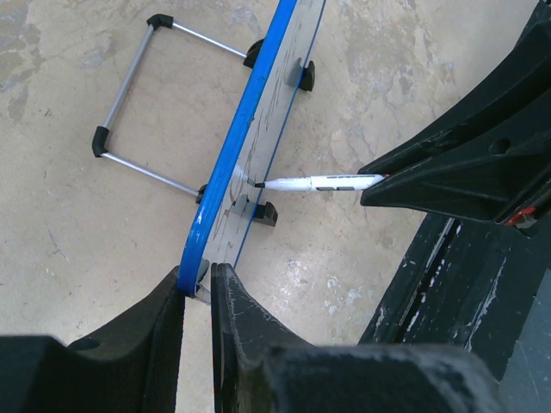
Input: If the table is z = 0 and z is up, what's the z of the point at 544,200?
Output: 6.8 in
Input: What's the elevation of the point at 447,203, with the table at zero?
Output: 5.4 in
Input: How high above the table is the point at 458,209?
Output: 5.5 in
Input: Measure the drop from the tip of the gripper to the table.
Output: 6.8 in
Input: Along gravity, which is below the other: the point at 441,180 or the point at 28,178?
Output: The point at 28,178
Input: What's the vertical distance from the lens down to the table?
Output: 12.6 in
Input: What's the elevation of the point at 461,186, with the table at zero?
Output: 6.1 in
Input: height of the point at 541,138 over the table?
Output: 8.0 in
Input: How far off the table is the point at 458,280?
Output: 0.0 in
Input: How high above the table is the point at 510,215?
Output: 6.2 in
